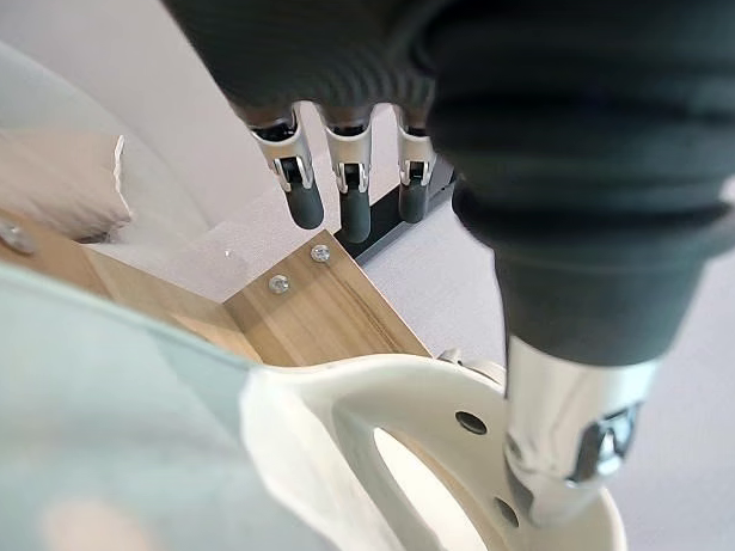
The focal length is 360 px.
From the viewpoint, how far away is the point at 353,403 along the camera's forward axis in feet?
0.41

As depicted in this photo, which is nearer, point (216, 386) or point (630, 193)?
point (630, 193)

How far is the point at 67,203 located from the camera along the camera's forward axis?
1.919 ft

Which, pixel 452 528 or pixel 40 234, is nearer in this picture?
pixel 40 234

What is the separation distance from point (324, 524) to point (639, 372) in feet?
0.24

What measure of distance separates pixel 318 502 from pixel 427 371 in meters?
0.05

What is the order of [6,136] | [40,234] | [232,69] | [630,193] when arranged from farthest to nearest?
[6,136], [40,234], [232,69], [630,193]

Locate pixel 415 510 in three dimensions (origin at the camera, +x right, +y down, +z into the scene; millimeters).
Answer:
(17, 85, 127)

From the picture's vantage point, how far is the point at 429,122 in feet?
0.20

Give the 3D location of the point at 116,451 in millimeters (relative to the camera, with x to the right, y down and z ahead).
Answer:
(-31, 22, 46)

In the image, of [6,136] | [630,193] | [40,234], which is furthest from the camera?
[6,136]

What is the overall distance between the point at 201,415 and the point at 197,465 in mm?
19

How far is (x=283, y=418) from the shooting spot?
3.82 inches

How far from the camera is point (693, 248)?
0.147 ft

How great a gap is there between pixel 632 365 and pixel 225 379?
3.23 inches

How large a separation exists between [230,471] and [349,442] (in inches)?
2.48

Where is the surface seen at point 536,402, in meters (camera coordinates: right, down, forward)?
(0.030, 0.022, 0.062)

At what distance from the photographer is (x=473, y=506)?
0.480 ft

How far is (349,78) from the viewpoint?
67mm

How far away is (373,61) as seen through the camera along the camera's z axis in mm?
61

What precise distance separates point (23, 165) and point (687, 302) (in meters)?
0.82

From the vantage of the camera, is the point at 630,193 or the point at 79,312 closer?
the point at 630,193

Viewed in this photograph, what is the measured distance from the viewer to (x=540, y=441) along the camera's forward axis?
65 millimetres
